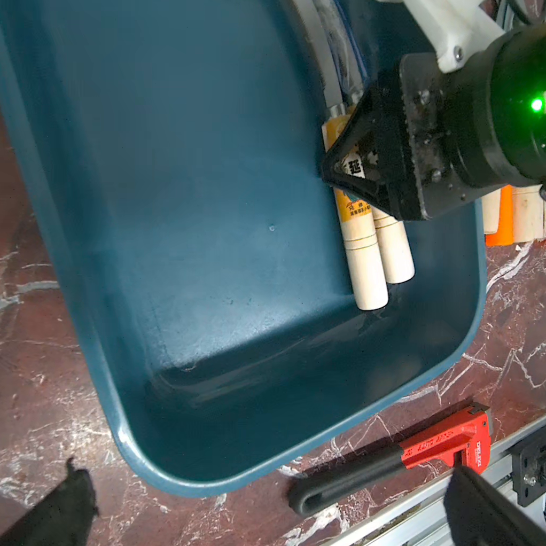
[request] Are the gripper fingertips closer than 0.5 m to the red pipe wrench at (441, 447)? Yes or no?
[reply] Yes.
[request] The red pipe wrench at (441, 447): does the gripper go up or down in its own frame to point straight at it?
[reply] Down.
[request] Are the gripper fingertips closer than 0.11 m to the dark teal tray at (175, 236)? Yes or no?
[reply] No.
